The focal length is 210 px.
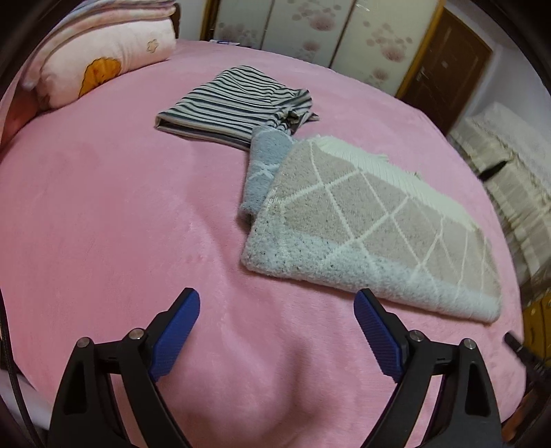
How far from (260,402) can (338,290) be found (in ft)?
0.40

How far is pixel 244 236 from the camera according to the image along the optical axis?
0.682 feet

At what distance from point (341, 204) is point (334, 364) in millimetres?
161

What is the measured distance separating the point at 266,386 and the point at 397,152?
527 mm

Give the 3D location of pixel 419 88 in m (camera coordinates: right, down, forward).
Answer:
(1.826, -1.835, 1.721)

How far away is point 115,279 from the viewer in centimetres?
14.5

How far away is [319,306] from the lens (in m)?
0.17

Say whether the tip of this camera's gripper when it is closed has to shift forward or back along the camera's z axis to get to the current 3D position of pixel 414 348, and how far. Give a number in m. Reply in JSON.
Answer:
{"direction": "back", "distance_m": 0.070}

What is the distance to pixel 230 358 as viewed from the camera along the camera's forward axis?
0.443ft

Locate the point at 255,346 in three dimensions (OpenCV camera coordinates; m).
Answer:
(-0.015, 0.084, 0.144)

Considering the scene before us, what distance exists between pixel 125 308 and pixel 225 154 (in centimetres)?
22.8

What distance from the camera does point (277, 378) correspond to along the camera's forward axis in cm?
13.3

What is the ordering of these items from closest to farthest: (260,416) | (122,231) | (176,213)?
(260,416) → (122,231) → (176,213)

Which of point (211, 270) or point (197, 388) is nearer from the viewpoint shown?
point (197, 388)

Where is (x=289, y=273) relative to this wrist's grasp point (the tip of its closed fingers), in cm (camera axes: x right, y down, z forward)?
(1.3, -0.1, 5.2)

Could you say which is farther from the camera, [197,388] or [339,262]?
[339,262]

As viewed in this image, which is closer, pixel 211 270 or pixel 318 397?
pixel 318 397

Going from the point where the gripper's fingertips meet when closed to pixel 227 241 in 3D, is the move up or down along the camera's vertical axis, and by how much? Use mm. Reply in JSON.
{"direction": "up", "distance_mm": 28}

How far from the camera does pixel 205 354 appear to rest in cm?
13.6

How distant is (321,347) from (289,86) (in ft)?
2.28

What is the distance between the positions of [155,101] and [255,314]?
0.47 m

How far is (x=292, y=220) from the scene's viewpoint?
195mm

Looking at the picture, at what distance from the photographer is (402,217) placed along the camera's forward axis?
234 millimetres

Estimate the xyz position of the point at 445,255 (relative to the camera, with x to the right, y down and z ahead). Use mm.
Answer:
(229, 28, 218)

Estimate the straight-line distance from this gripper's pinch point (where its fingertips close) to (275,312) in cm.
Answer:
4.4

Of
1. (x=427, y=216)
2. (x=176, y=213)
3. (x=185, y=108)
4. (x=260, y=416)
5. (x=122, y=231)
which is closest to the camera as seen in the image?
(x=260, y=416)

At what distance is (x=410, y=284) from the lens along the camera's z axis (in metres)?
0.18
